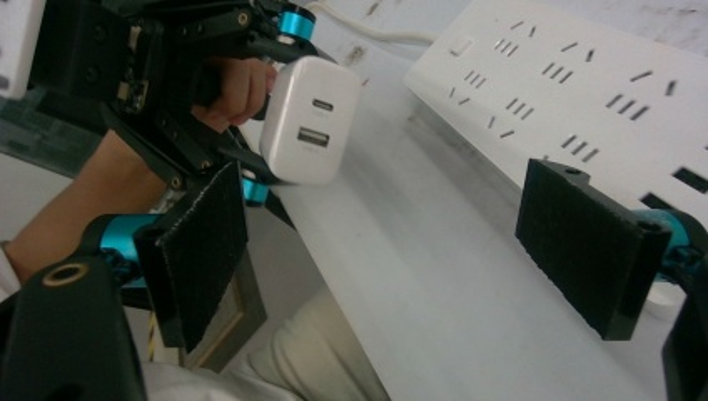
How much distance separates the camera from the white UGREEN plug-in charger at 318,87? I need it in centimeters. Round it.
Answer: 15
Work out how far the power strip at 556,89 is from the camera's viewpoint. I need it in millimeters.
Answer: 184
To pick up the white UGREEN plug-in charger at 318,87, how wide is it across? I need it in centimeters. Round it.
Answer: 4
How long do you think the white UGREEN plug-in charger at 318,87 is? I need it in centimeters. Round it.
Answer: 5
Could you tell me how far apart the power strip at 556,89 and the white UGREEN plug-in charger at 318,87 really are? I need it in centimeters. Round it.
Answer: 12
